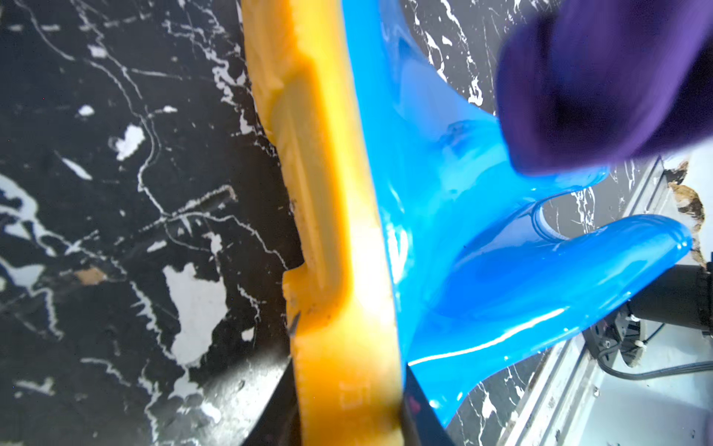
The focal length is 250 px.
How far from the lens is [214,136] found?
120 mm

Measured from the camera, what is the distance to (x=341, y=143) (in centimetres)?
6.2

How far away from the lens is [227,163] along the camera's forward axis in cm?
12.2

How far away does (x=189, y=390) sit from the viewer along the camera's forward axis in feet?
0.359

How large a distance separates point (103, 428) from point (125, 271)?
0.186 feet

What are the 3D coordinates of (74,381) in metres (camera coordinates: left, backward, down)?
(0.103, -0.094, 0.058)

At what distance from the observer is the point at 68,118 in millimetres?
97

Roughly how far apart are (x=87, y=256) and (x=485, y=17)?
32.0 cm

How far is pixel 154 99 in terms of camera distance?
110 mm

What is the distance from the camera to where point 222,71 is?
0.405 feet

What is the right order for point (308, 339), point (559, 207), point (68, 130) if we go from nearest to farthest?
point (308, 339) → point (68, 130) → point (559, 207)

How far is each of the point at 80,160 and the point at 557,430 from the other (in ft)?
1.306

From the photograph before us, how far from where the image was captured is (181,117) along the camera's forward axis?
0.114 metres

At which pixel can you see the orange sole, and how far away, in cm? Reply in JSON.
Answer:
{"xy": [339, 239], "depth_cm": 6.4}

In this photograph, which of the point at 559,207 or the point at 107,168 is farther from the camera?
the point at 559,207

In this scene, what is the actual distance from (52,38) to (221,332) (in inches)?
5.11

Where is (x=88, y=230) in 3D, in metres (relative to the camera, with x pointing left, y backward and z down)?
(0.102, -0.098, 0.005)

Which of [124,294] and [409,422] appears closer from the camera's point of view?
[409,422]
